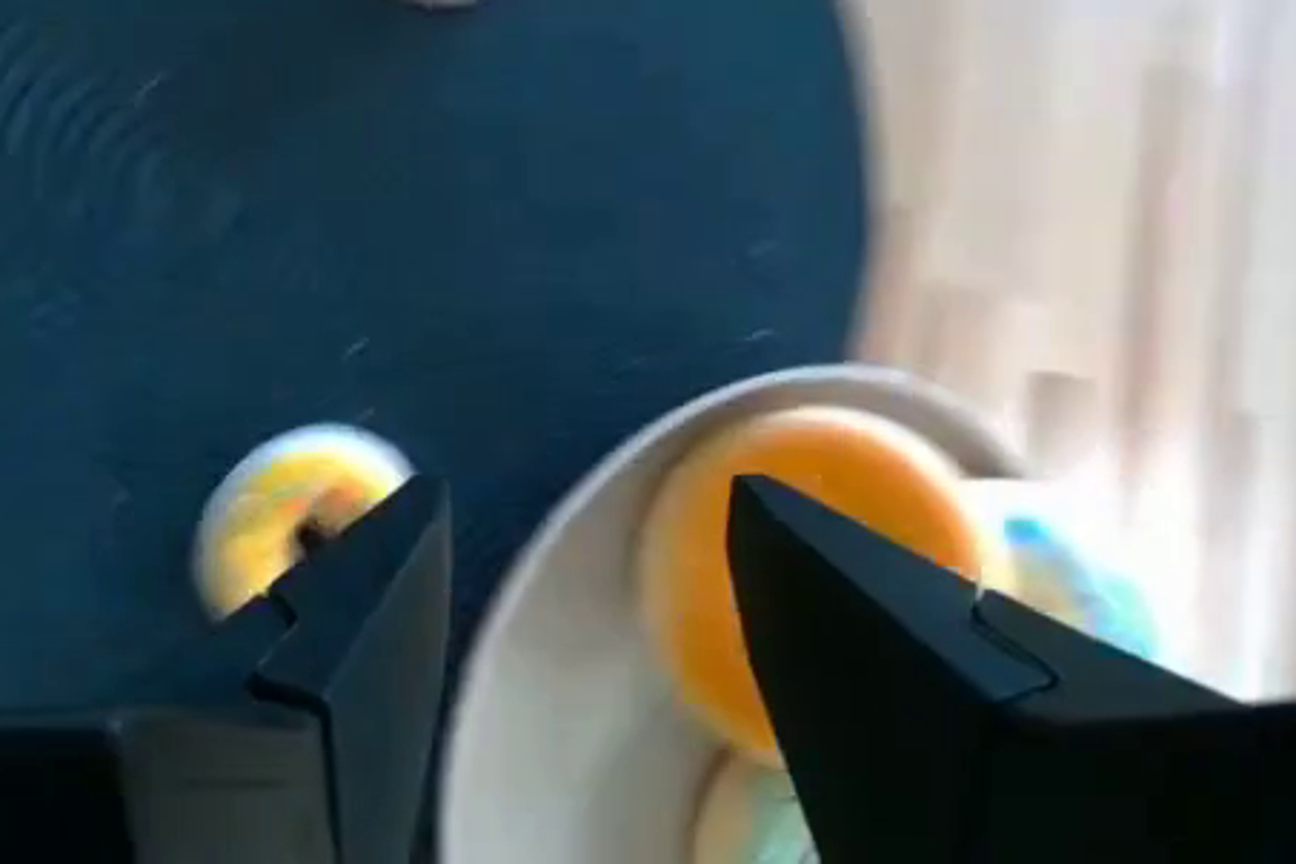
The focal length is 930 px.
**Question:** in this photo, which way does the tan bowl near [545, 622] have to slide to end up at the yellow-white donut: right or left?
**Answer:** left

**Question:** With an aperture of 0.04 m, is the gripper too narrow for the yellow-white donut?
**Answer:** no

